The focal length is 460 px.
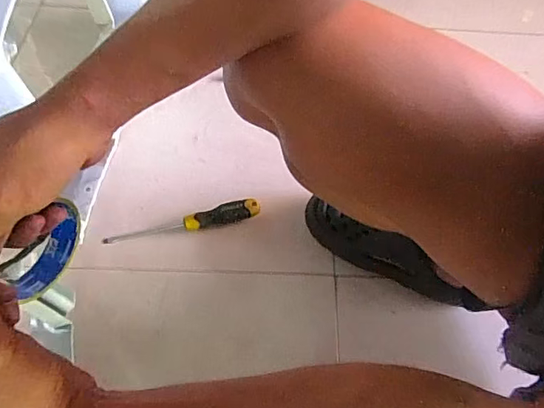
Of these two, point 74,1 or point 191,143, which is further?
point 74,1

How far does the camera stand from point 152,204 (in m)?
0.735

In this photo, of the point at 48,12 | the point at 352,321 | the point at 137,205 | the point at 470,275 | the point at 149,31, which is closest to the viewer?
the point at 149,31

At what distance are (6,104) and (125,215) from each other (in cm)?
21.5

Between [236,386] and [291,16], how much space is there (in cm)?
24.0

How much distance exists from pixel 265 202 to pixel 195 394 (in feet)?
1.561

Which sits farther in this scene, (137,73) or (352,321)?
(352,321)

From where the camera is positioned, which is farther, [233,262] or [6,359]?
[233,262]

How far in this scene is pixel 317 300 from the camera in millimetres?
653

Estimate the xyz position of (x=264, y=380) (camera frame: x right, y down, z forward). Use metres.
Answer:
(-0.005, 0.118, 0.307)

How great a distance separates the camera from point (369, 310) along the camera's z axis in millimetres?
649

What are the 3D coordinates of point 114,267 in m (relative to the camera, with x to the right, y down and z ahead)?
(-0.225, 0.092, 0.673)

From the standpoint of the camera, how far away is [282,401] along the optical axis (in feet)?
0.950

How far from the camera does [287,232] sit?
71.8cm

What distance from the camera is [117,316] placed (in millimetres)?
629

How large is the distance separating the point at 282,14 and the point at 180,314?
1.514 ft

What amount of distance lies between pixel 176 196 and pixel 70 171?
45.0 cm

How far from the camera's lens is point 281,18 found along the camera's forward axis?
291 millimetres

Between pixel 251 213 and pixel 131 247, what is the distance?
18.3cm

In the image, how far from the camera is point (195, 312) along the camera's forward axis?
25.29 inches

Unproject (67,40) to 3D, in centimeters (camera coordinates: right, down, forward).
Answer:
(-44.2, -35.5, 103.3)

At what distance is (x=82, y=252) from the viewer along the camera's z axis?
0.678 meters

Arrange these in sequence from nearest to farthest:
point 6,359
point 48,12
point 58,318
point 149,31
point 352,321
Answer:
1. point 6,359
2. point 149,31
3. point 58,318
4. point 352,321
5. point 48,12
